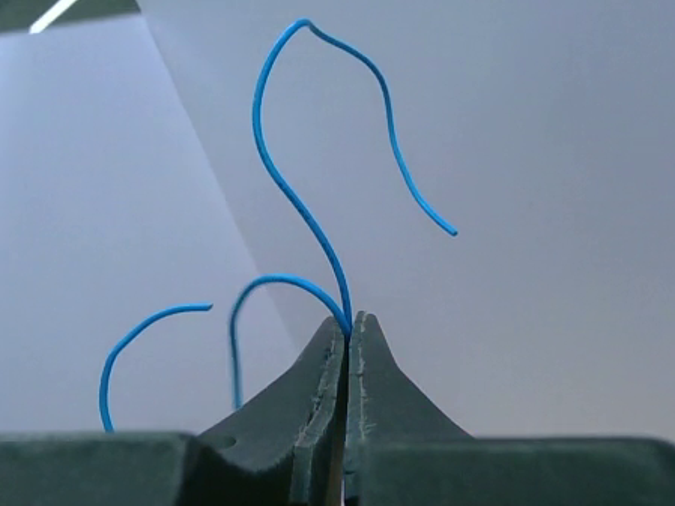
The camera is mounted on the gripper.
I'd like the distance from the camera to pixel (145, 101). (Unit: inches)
34.8 in.
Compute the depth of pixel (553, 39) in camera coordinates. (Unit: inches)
21.5 in.
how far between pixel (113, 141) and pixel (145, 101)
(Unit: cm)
8.4 cm.
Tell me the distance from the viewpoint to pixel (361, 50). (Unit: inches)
26.8 in.
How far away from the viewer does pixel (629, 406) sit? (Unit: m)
0.687 m.
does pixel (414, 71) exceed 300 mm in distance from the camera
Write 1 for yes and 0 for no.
1
